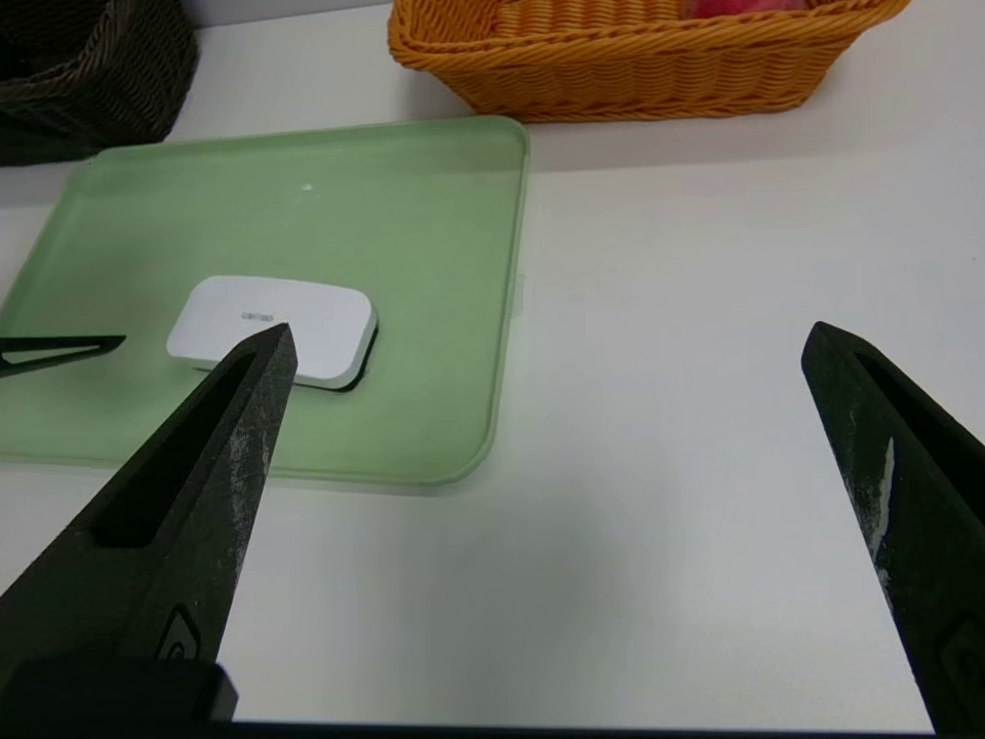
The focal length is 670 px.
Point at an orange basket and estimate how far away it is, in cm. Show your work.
Location: (546, 60)
Endpoints: (398, 61), (834, 61)
Span in pixels = 834 - 398 = 436 px
True span ≈ 25.1 cm
Depth = focal length * true span / span in pixels = 670 * 25.1 / 436 = 38.6 cm
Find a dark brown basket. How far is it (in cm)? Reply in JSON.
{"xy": [108, 49], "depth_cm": 45.4}
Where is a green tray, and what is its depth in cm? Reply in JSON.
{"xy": [367, 208], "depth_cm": 46.2}
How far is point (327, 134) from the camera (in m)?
0.495
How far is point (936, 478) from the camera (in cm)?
8.1
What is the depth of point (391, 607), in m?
0.334
